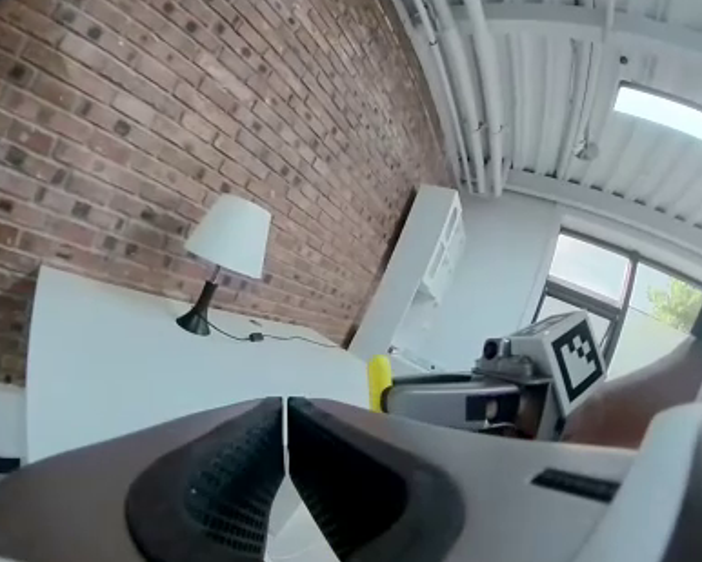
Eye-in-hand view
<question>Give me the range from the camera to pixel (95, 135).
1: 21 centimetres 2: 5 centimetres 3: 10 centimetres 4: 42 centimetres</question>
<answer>4</answer>
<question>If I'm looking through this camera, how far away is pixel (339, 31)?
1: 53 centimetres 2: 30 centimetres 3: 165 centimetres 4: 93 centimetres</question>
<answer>4</answer>
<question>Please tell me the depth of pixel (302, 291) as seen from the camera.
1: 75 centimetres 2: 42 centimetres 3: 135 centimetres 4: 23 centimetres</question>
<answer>3</answer>
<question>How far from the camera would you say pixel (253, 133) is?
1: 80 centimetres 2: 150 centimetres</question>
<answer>1</answer>
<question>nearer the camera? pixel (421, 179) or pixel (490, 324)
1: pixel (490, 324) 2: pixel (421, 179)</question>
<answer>2</answer>
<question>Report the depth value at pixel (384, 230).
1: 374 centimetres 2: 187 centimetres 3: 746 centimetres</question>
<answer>2</answer>
